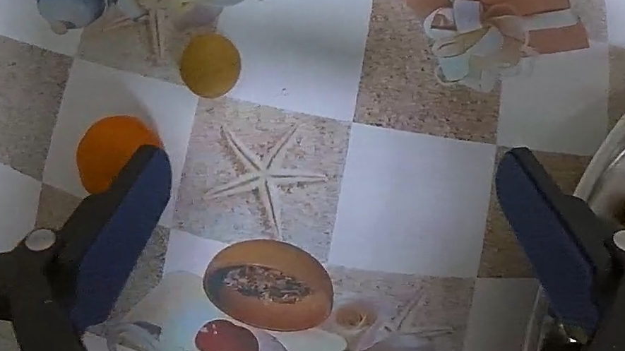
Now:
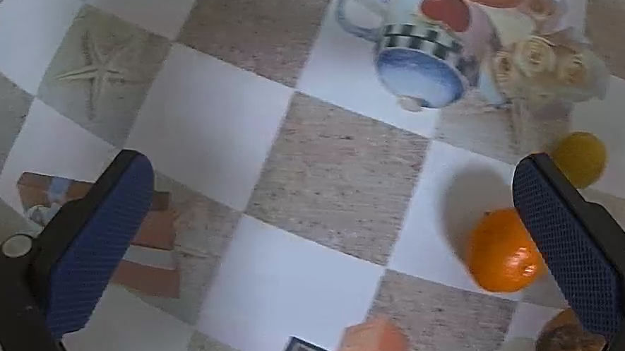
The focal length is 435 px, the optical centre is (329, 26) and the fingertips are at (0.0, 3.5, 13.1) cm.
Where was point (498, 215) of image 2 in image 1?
[104, 120]
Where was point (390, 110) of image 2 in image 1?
[45, 35]
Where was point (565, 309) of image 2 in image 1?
[230, 244]
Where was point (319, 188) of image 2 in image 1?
out of view
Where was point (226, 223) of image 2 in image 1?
out of view
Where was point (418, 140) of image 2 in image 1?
[63, 59]
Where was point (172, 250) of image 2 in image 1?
out of view
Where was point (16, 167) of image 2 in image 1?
out of view
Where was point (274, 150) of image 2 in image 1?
out of view
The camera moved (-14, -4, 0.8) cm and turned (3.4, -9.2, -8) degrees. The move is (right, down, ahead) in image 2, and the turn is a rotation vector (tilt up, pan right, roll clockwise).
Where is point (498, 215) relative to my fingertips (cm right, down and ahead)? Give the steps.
In image 1: (104, 120)
Lens distortion: too large to triangulate
Estimated depth ≈ 15.5 cm
Right of the camera ≈ 6.9 cm
Down from the camera ≈ 7.6 cm
Offset = (right, down, depth) - fingertips = (6.9, 7.6, 15.5) - (0.0, 3.5, 13.1) = (6.9, 4.1, 2.4) cm
Would the fingertips close on that exact spot? no
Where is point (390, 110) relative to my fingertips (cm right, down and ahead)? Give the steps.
In image 1: (45, 35)
Lens distortion: too large to triangulate
Estimated depth ≈ 19.6 cm
Right of the camera = (x - centre x) * depth / focal length = (390 - 329) * 19.6 / 435 = 2.7 cm
Down from the camera = (y - centre y) * depth / focal length = (110 - 26) * 19.6 / 435 = 3.8 cm
Offset = (right, down, depth) - fingertips = (2.7, 3.8, 19.6) - (0.0, 3.5, 13.1) = (2.7, 0.3, 6.5) cm
Would the fingertips close on that exact spot? no
